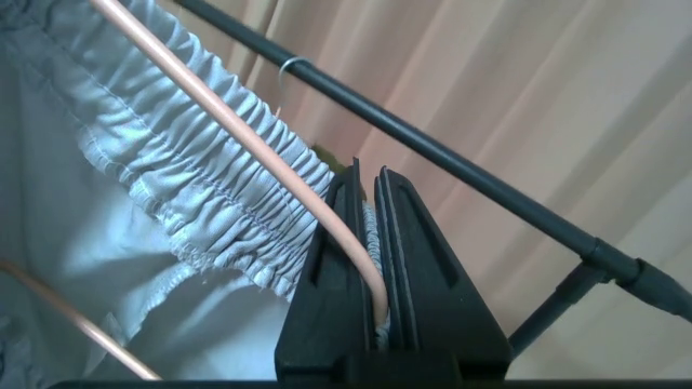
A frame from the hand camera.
1. Is the point at (648, 52) less than 0.2 m away from where the picture was taken?
No
2. How far into the scene is the point at (440, 55), counting from the camera (m)? Round it. Reply in plain English.
The point at (440, 55) sits about 0.48 m away.
3. Depth comparison between the point at (380, 76) and the point at (591, 35): which is farther? Reply in plain English.
The point at (380, 76), by depth.
4. Estimate the distance from the camera to the point at (661, 226). Report lengths in m. Round it. Reply in plain English.
Around 0.47 m.
5. Tell me the distance between the camera and the point at (535, 109). Report lengths in m. Round it. Reply in plain English.
I'd say 0.46 m.
6. What's the depth of the point at (411, 86) in this frame (m)? Round it. Reply in plain English.
0.51 m, roughly.
7. Checking: how far is the point at (380, 76) from the point at (648, 52) (m)? Round it. Reply in plain English.
It comes to 0.32 m.
